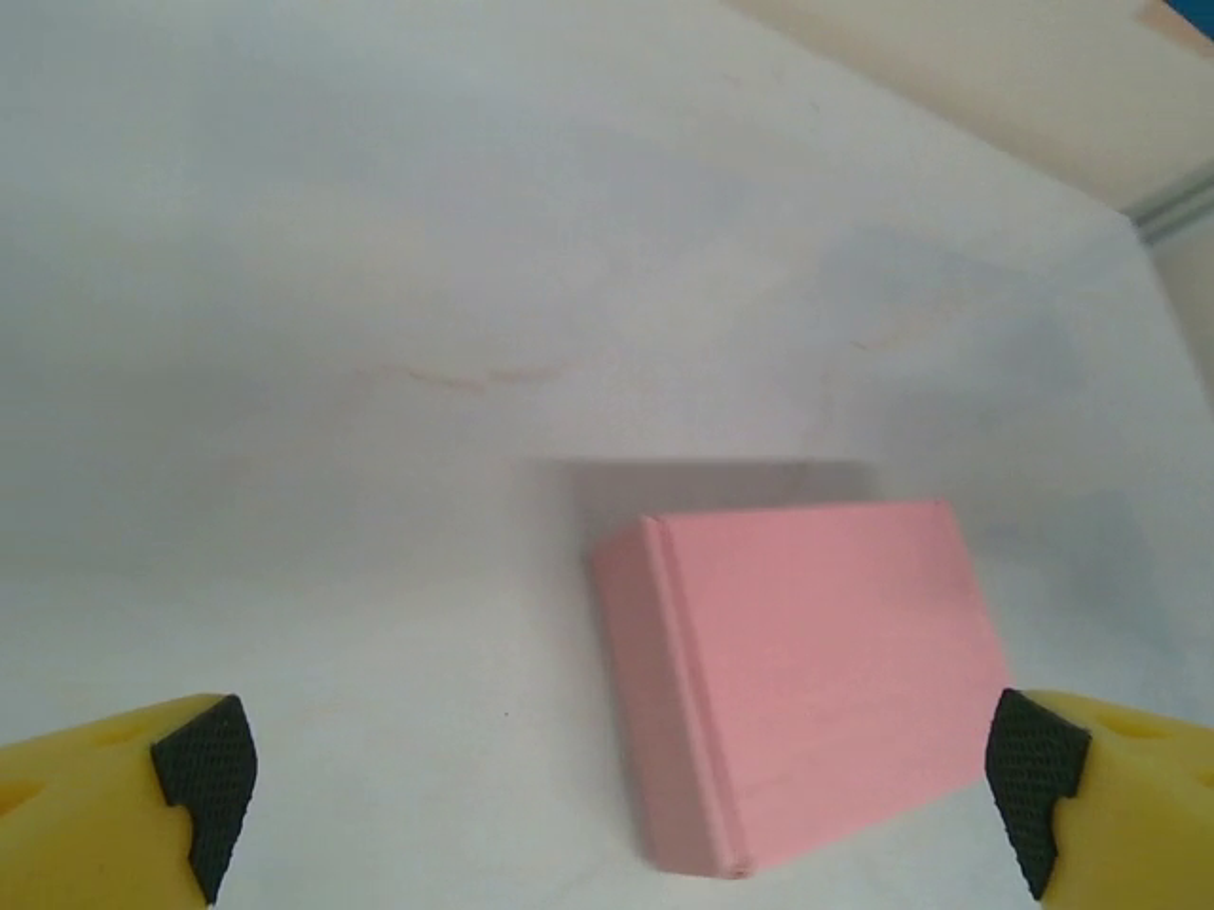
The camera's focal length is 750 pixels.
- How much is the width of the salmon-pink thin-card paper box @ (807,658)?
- about 10.0 cm
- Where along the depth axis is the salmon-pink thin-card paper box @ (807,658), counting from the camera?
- about 23.5 cm
